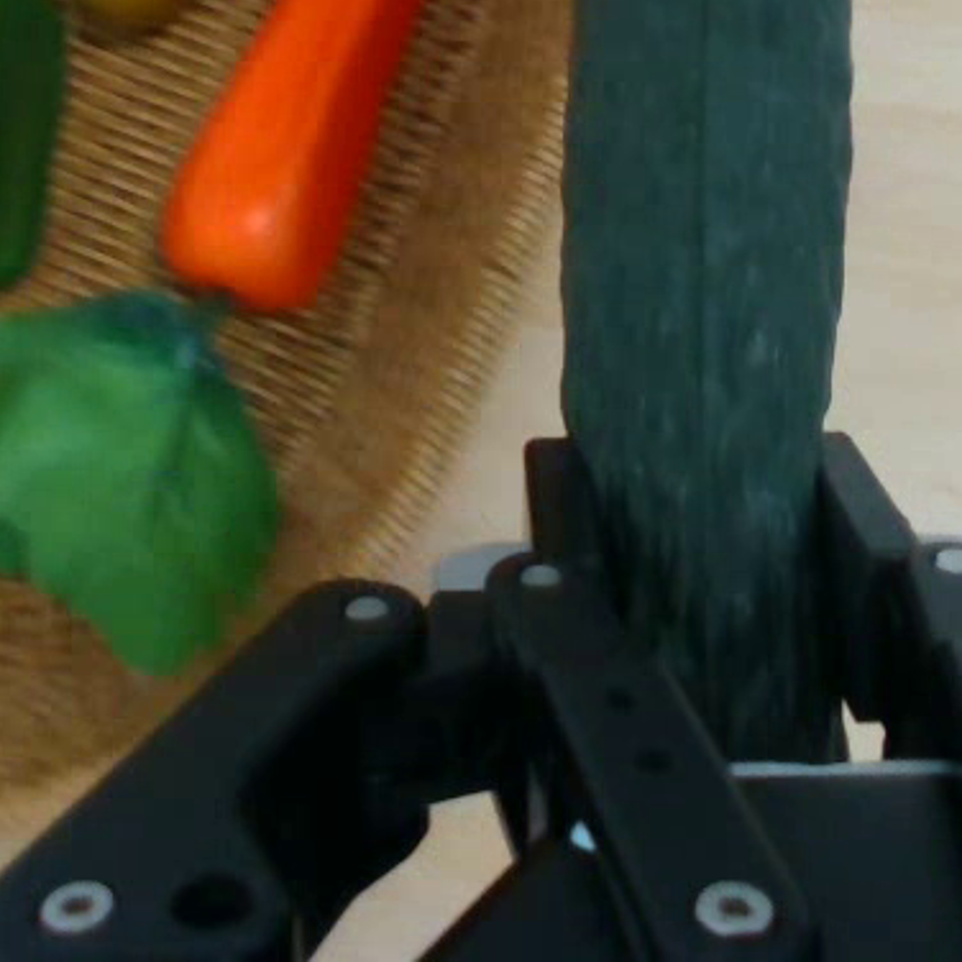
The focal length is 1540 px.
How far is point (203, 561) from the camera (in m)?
0.341
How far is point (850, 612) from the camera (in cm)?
16.2
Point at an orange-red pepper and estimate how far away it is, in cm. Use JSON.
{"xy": [267, 188], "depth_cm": 35.2}
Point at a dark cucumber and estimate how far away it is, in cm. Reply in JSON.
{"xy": [709, 80], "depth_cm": 17.4}
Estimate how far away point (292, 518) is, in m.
0.369
